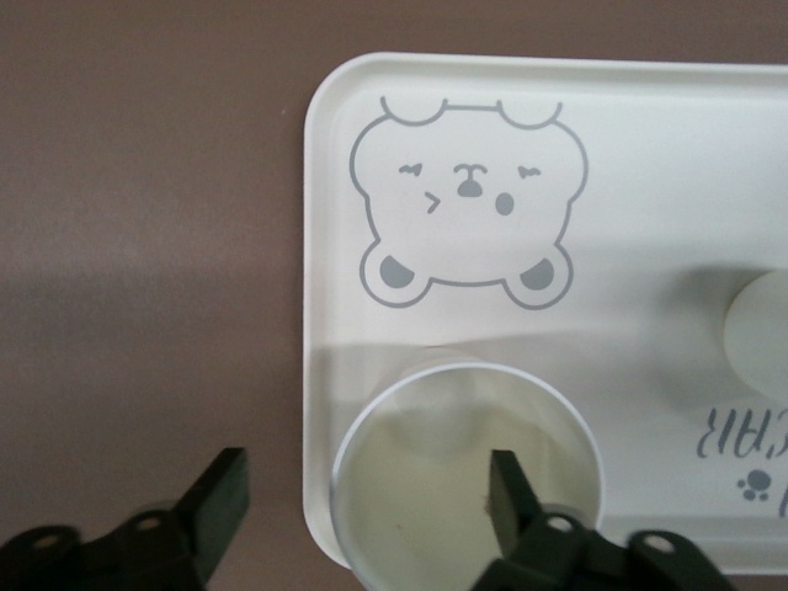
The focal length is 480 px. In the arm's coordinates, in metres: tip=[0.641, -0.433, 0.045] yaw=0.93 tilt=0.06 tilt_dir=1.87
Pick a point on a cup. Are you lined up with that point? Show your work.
Cup: at (411, 522)
Spot straight below the gripper: (367, 481)
Offset right in the picture: about 0.015 m
Offset up in the picture: about -0.016 m
Picture right, in the arm's axes = (cos(yaw), sin(yaw)) = (cos(0.93), sin(0.93)) = (0.598, 0.802)
Picture up, in the arm's axes = (-sin(yaw), cos(yaw)) = (-0.802, 0.598)
Move = offset right * picture right + offset up * picture up = 0.015 * (0.598, 0.802) + (-0.016) * (-0.802, 0.598) = (0.022, 0.002) m
Target = tip + move = (0.641, -0.433) + (0.022, 0.002) = (0.663, -0.431) m
Length of the move = sqrt(0.022^2 + 0.002^2) = 0.022 m
Lined up (within 0.02 m)? 0.022 >= 0.02, so no
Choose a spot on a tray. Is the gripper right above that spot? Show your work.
Tray: at (562, 221)
Spot straight below the gripper: (367, 481)
Offset right in the picture: about 0.086 m
Offset up in the picture: about 0.094 m
Picture right, in the arm's axes = (cos(yaw), sin(yaw)) = (cos(0.93), sin(0.93)) = (0.598, 0.802)
Picture up, in the arm's axes = (-sin(yaw), cos(yaw)) = (-0.802, 0.598)
Move = offset right * picture right + offset up * picture up = 0.086 * (0.598, 0.802) + 0.094 * (-0.802, 0.598) = (-0.024, 0.125) m
Target = tip + move = (0.641, -0.433) + (-0.024, 0.125) = (0.617, -0.308) m
Length of the move = sqrt((-0.024)^2 + 0.125^2) = 0.127 m
Lined up (within 0.02 m)? 0.127 >= 0.02, so no
